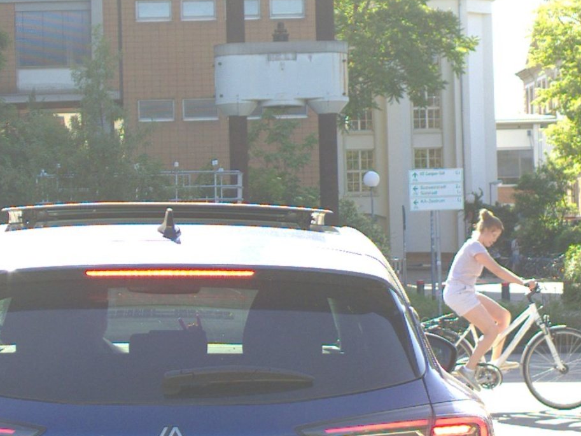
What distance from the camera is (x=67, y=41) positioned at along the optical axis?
261ft

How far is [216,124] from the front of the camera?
7958cm

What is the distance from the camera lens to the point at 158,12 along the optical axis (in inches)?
3137

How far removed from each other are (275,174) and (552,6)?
19.0 meters

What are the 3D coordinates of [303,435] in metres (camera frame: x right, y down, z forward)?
(0.03, 0.49, 4.94)

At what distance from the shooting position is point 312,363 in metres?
5.09

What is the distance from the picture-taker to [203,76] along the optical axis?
79.6 meters

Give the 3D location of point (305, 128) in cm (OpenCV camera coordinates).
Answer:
(47, -280, 6872)

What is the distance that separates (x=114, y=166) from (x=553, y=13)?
1590 inches

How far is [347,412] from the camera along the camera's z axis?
4908 millimetres

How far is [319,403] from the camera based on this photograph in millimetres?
4939

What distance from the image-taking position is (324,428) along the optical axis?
16.2ft

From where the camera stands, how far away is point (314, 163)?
66.5 meters

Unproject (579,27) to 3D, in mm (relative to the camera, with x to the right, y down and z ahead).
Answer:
(10430, -6854, 79107)

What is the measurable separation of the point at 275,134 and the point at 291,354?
205 ft

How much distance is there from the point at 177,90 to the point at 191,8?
9.86ft
